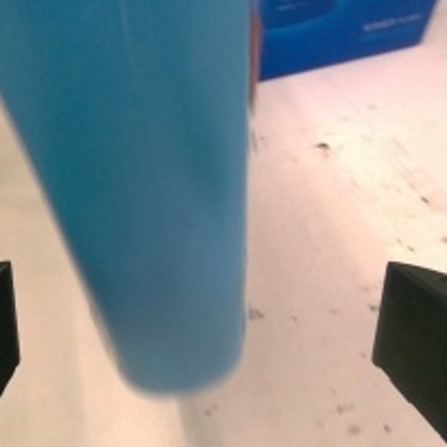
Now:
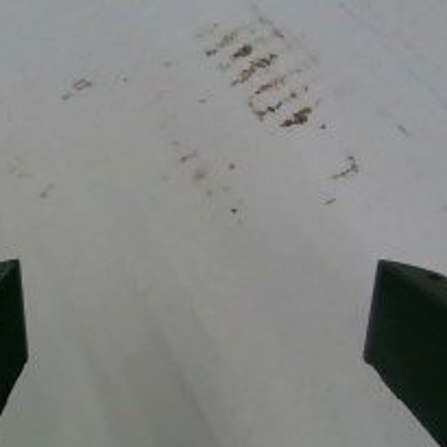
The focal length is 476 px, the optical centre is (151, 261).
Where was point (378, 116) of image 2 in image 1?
out of view
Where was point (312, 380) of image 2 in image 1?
out of view
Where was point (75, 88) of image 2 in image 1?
[248, 316]
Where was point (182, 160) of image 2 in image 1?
[339, 410]
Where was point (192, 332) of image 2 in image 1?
out of view
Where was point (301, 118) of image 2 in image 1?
out of view
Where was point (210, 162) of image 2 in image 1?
[366, 419]
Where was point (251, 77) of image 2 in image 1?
hidden
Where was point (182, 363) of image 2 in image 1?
out of view
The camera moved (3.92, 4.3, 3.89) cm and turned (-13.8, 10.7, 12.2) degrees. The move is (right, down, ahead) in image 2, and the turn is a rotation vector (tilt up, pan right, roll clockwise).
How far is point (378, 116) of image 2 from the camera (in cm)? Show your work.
Same point in image 1: out of view, so can't triangulate
Depth by eye ~ 21.4 cm
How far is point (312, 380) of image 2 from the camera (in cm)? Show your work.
Same point in image 1: out of view, so can't triangulate
Depth by eye ~ 17.6 cm
